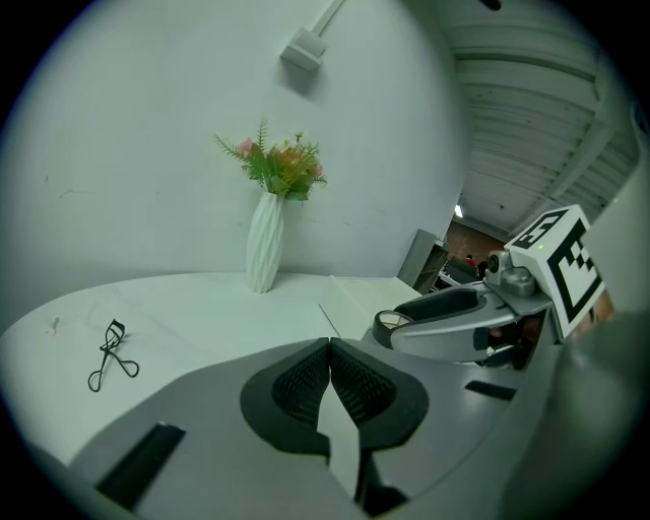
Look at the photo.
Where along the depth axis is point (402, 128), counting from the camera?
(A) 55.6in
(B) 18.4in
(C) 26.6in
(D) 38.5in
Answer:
B
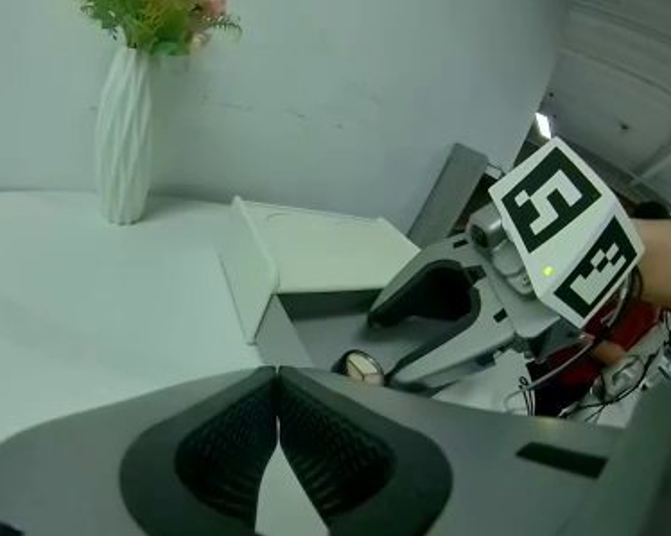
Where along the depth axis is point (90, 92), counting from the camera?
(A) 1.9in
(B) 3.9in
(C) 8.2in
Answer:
C
